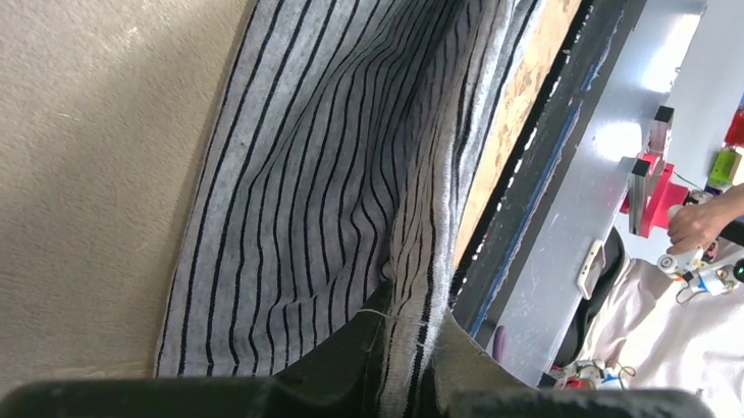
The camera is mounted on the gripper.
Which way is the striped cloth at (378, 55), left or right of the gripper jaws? Left.
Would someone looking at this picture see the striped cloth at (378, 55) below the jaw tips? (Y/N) N.
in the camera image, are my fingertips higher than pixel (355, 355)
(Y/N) Y.
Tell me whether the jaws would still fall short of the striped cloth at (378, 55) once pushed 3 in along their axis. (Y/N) N.
